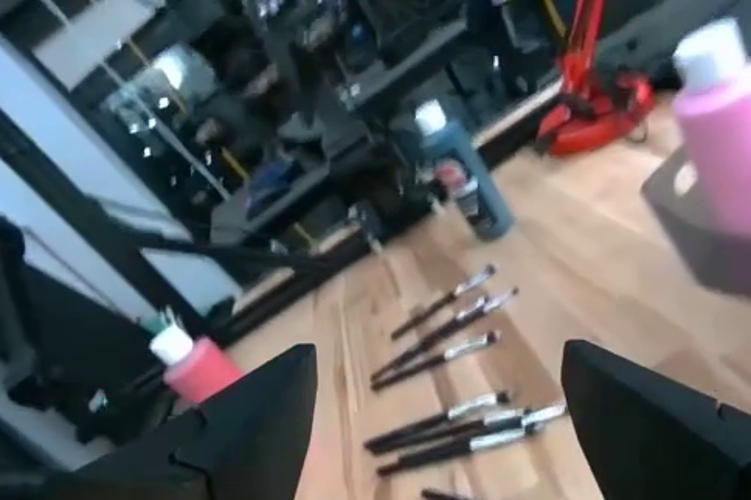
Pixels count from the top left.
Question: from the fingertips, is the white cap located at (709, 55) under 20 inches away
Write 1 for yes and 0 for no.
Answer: 1

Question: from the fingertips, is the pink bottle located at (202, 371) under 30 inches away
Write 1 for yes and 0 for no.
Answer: 1

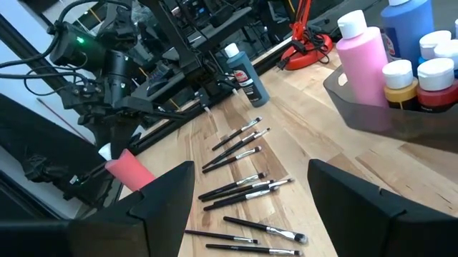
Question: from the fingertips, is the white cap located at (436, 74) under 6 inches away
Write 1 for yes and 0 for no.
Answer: 0

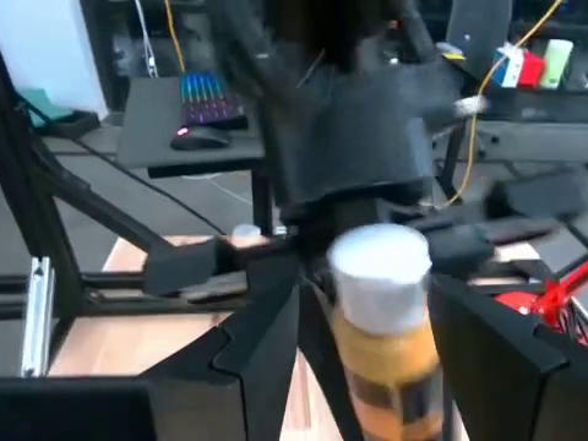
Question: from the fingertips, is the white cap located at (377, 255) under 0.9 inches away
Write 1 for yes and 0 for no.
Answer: 1

